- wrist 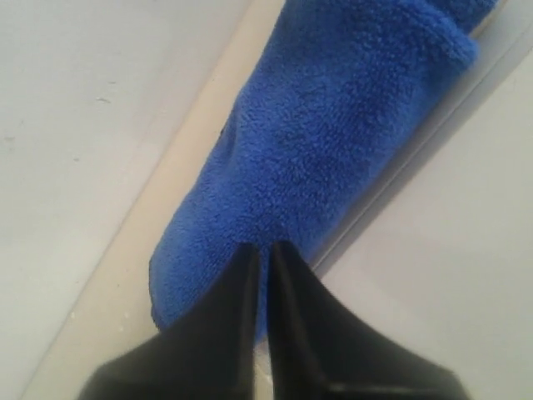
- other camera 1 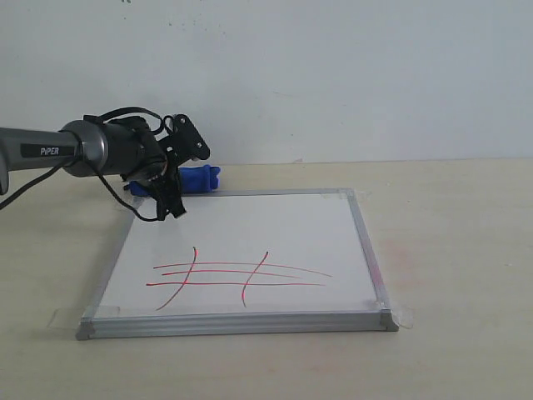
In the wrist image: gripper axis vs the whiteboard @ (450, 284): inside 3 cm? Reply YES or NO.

NO

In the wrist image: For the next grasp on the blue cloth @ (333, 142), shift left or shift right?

Right!

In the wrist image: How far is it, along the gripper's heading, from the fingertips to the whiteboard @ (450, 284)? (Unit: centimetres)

That'd be 0.9 cm.

